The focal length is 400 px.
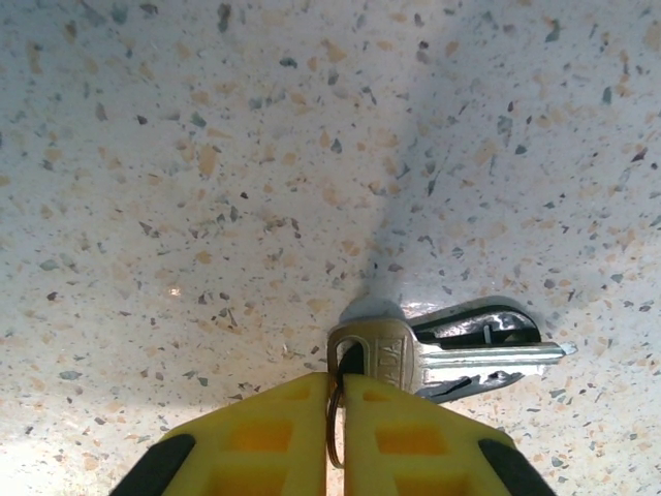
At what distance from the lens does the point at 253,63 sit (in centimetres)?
7.1

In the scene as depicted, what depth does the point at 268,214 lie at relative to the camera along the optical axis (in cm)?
8.0

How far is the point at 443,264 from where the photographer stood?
8.7 cm

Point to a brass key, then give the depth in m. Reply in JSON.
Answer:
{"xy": [384, 357], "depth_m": 0.093}

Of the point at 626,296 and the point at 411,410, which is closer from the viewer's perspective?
the point at 411,410

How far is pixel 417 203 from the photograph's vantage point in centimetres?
8.2

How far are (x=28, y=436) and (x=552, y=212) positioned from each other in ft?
0.43

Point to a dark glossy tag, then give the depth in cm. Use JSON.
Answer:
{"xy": [477, 319], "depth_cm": 9.2}

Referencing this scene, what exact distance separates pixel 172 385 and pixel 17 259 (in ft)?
0.14

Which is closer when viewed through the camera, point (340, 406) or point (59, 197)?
point (59, 197)

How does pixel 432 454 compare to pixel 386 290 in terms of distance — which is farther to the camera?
pixel 386 290

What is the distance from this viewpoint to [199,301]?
3.38 inches

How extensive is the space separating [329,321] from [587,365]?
0.221ft

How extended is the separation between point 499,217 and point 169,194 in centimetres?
6.7

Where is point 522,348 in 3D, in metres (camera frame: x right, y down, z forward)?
(0.045, 0.024, 0.094)

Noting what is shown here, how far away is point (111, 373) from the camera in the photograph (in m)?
0.09

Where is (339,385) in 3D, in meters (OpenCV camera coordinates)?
(0.002, 0.032, 0.093)

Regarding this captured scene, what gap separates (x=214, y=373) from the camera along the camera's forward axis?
0.304ft

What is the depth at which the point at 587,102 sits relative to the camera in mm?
78
